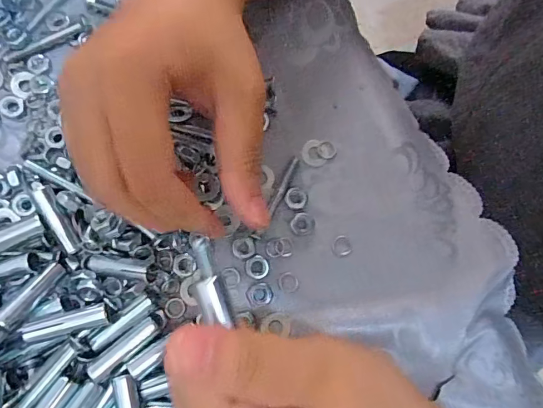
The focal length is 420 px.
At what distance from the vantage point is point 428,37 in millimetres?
403

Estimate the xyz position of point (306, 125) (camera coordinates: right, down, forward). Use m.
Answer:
(0.021, -0.048, 0.258)

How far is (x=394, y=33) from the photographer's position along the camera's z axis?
1.148 metres

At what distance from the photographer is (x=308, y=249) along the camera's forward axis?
24.4cm

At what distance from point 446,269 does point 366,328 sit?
0.058m

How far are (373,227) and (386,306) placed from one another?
46 mm

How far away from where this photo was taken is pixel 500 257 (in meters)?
0.248

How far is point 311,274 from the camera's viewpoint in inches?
9.49

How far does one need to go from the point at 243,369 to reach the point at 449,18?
418 millimetres

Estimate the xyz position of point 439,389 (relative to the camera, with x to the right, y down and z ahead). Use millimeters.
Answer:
(91, 100, 225)

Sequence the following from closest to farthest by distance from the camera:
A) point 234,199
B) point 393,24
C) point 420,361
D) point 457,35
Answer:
1. point 234,199
2. point 420,361
3. point 457,35
4. point 393,24

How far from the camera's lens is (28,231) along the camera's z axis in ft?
0.731

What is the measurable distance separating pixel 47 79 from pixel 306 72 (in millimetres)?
160

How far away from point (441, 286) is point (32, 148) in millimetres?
252

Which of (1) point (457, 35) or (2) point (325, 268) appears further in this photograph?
(1) point (457, 35)

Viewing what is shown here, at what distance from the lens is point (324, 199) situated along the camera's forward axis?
250 mm

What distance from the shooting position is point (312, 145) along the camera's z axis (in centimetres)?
25.6

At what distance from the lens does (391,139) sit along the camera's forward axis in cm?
26.0

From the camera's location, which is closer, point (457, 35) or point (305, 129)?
point (305, 129)

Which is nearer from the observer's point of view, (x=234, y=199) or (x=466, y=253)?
(x=234, y=199)

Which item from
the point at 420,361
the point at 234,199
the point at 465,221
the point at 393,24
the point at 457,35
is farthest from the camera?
the point at 393,24

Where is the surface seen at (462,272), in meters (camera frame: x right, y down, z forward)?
(0.112, 0.040, 0.243)

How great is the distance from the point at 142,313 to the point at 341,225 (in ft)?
0.400
